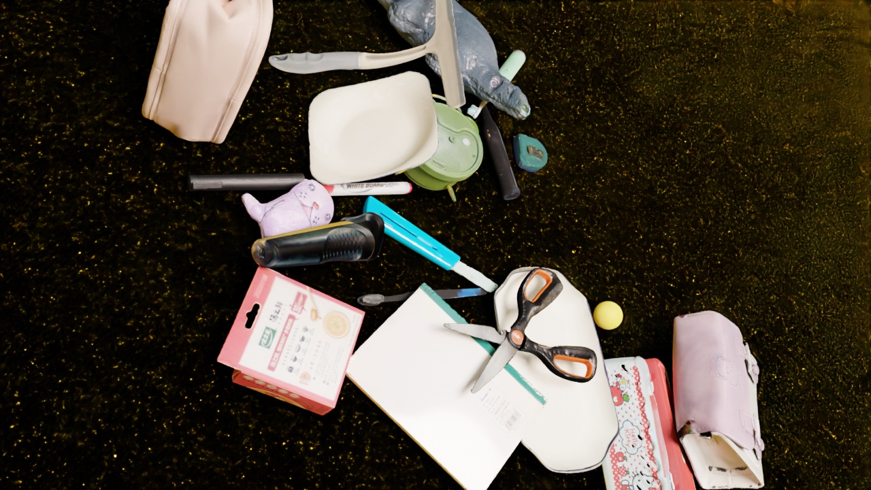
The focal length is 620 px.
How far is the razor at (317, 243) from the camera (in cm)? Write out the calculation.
Edges: (253, 259), (383, 227)
Actual span across the view ≈ 14.9 cm
Apparent span = √((383 - 253)² + (259 - 227)²) = 134 px
Distance from the camera = focal length · actual span / apparent span = 620 · 14.9 / 134 = 68.9 cm
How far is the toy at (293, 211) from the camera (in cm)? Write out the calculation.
Edges: (250, 216), (332, 197)
Actual span across the view ≈ 9.6 cm
Apparent span = √((332 - 250)² + (216 - 197)²) = 84 px
Distance from the camera = focal length · actual span / apparent span = 620 · 9.6 / 84 = 70.9 cm
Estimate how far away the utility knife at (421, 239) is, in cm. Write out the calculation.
Edges: (364, 204), (490, 291)
Actual span across the view ≈ 19.8 cm
Apparent span = √((490 - 364)² + (291 - 204)²) = 153 px
Distance from the camera = focal length · actual span / apparent span = 620 · 19.8 / 153 = 80.2 cm
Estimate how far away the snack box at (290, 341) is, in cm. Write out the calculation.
Edges: (235, 319), (346, 368)
Actual span across the view ≈ 12.8 cm
Apparent span = √((346 - 235)² + (368 - 319)²) = 121 px
Distance from the camera = focal length · actual span / apparent span = 620 · 12.8 / 121 = 65.6 cm
